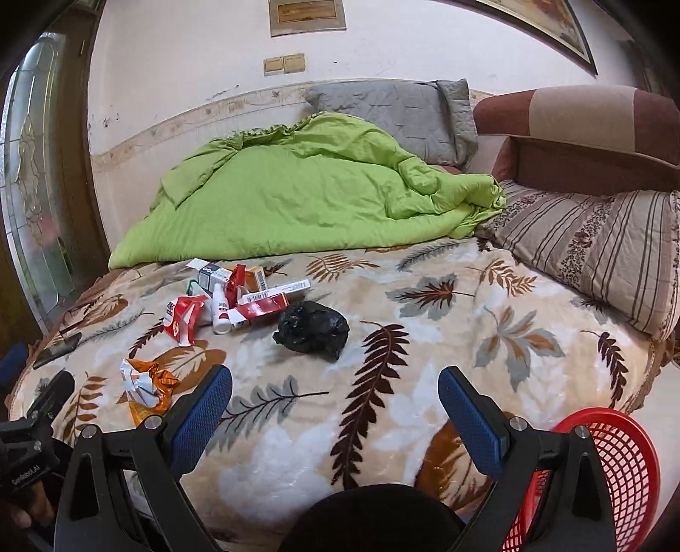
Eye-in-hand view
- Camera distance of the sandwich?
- I don't see the sandwich anywhere in the frame.
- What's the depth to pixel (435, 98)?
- ~735 millimeters.
